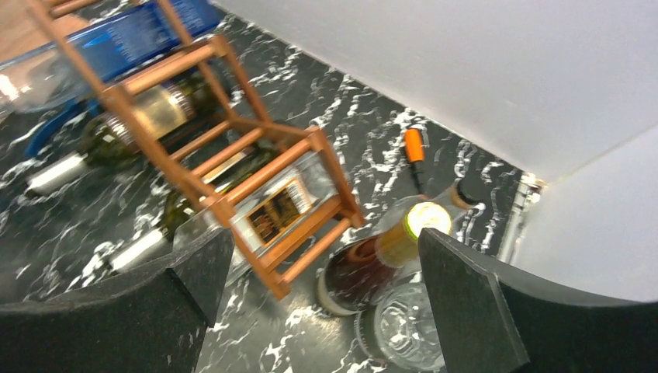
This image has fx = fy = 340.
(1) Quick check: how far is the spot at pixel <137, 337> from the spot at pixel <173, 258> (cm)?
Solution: I'd say 3.3 cm.
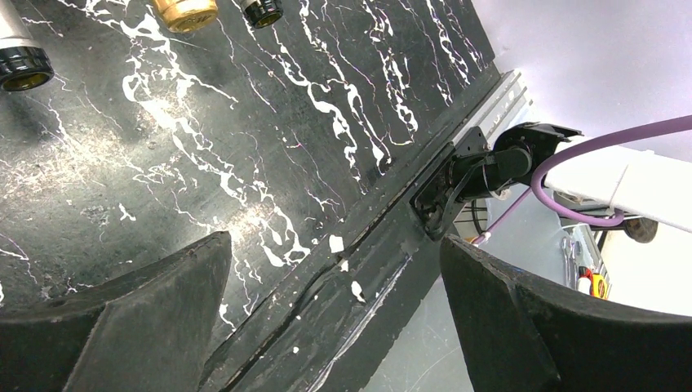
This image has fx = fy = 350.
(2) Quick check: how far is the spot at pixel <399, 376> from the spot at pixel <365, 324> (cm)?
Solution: I'd say 8.5 cm.
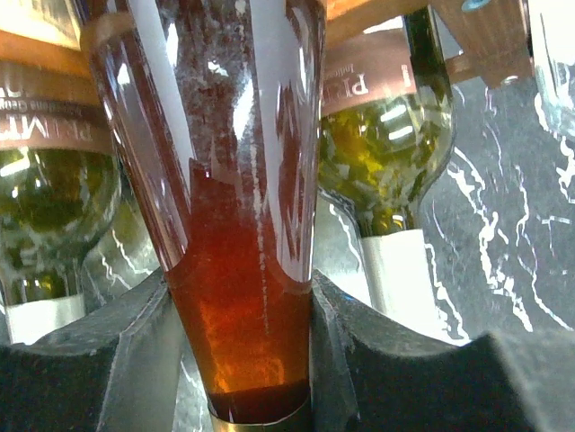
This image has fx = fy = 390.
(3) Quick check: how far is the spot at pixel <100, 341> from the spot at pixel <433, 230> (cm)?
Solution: I'd say 25.4 cm.
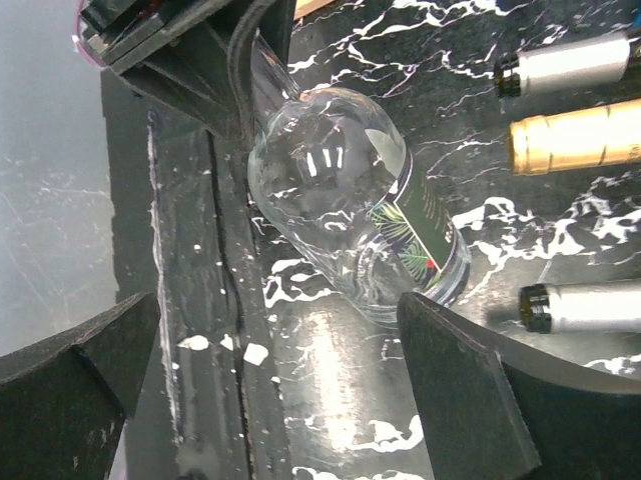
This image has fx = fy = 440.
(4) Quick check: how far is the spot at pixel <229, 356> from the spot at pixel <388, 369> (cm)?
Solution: I'd say 13.9 cm.
